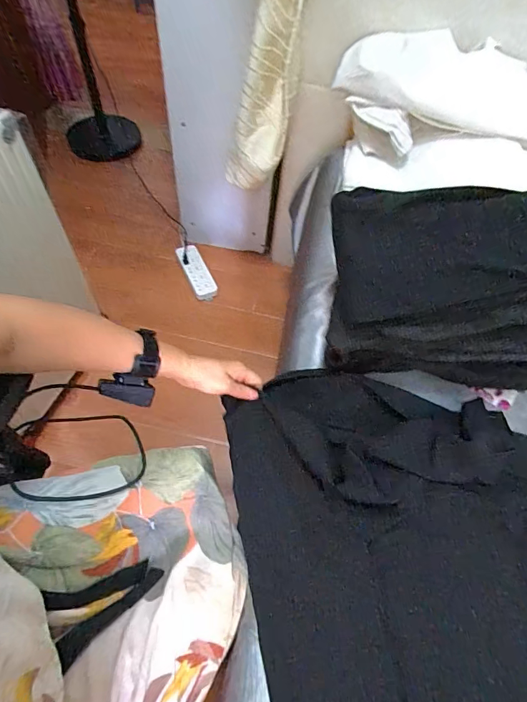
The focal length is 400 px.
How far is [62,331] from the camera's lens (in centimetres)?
42.9

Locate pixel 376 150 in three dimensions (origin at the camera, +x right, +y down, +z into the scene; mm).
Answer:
(240, -427, 856)

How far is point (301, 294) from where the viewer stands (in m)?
0.768

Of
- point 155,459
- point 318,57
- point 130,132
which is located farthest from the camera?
point 130,132

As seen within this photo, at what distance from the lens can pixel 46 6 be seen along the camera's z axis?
1.474 metres

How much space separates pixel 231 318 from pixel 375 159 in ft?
2.341

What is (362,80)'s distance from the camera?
81.5cm

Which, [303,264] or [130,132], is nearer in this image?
[303,264]

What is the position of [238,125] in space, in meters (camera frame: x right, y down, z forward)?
(-0.063, -0.562, 1.002)

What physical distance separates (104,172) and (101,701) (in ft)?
5.325

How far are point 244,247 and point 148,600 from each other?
129.0 cm

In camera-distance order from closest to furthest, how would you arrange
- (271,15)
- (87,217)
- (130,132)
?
(271,15), (87,217), (130,132)

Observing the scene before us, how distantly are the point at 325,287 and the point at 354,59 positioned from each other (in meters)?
0.456

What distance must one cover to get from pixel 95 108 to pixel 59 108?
28.9 centimetres

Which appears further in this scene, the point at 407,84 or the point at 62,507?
the point at 407,84

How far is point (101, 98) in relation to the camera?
5.736 ft

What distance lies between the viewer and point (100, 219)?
154.3 cm

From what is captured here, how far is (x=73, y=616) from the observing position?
454 millimetres

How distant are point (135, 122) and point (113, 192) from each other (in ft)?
1.514

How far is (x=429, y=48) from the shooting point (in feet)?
2.585

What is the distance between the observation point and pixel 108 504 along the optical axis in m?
0.491

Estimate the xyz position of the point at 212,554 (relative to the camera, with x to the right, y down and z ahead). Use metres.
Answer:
(-0.065, 0.262, 0.517)

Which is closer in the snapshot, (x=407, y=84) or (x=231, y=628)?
(x=231, y=628)
